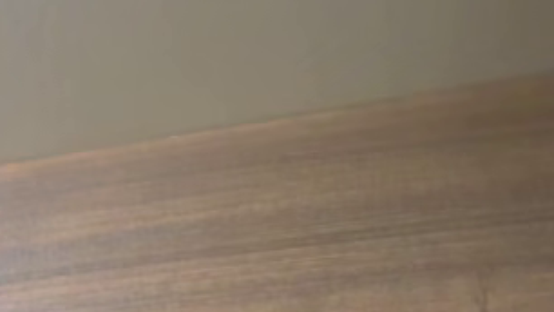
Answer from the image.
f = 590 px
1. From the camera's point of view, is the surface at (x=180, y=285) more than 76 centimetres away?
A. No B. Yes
A.
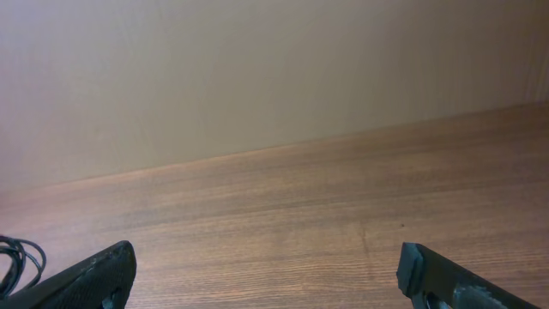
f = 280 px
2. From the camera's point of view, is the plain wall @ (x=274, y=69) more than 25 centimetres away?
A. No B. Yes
B.
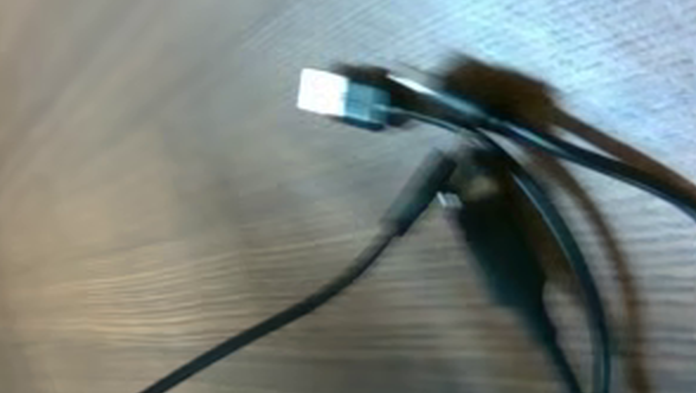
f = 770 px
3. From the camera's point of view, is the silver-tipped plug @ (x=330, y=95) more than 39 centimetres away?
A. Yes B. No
B.
